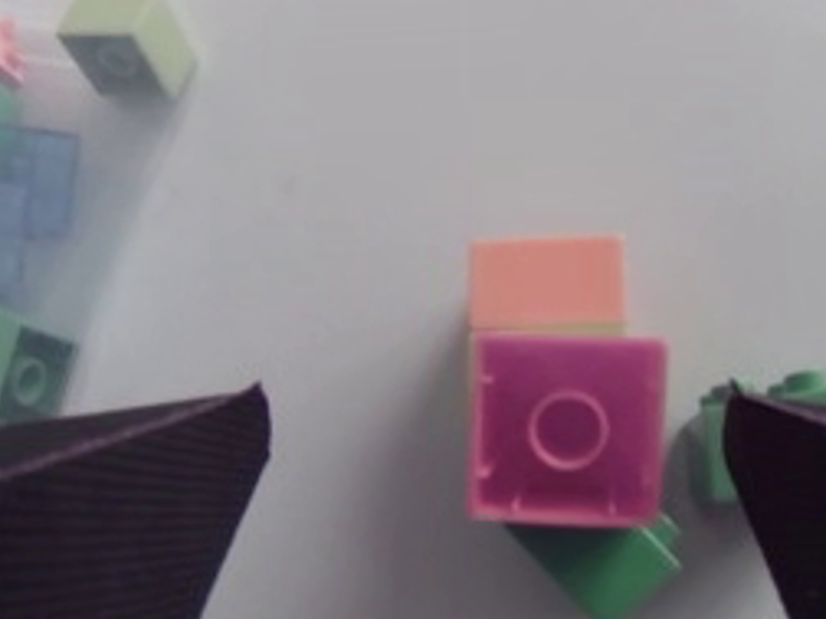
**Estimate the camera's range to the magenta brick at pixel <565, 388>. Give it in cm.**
11.7cm

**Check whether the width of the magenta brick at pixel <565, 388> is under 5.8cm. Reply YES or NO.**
YES

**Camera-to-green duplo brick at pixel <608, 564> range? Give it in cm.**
12.5cm

